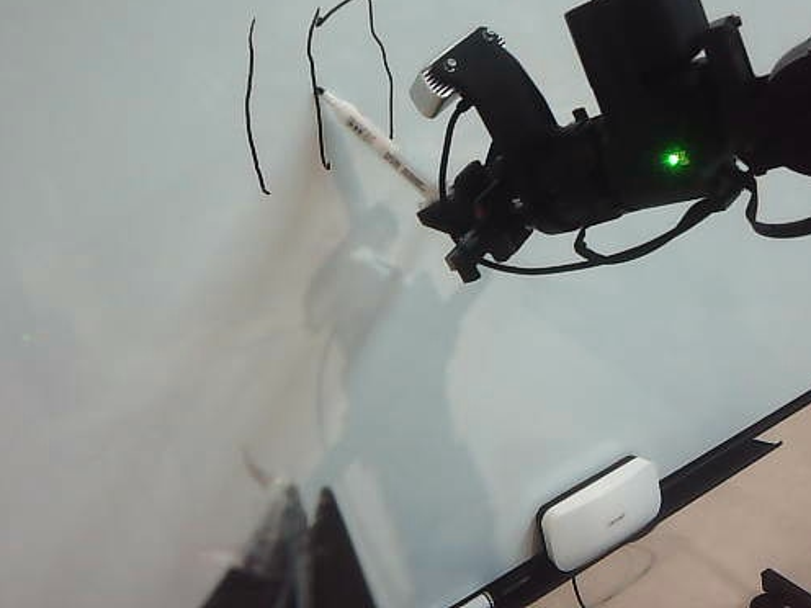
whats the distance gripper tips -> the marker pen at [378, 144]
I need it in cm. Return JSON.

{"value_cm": 44}

